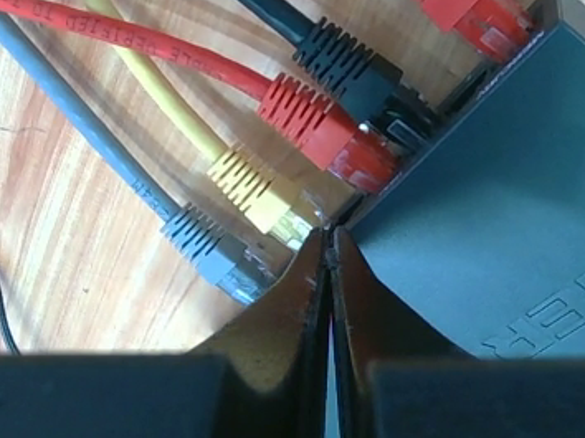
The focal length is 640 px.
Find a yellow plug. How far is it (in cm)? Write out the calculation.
Pixel: (268, 200)
Edge pixels: (245, 215), (283, 177)
Apparent size = sqrt((283 - 245)^2 + (215 - 177)^2) = 54 px
True size: about 1.4 cm
Distance from the camera = focal length * true size / apparent size = 640 * 1.4 / 54 = 16.6 cm
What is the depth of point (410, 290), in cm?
15.1
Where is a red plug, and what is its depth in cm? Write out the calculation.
Pixel: (301, 113)
Edge pixels: (309, 160), (344, 114)
Apparent size = sqrt((344 - 309)^2 + (160 - 114)^2) = 58 px
True size: about 1.4 cm
Distance from the camera = focal length * true size / apparent size = 640 * 1.4 / 58 = 15.4 cm
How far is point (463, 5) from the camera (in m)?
0.12
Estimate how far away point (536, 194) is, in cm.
12.8
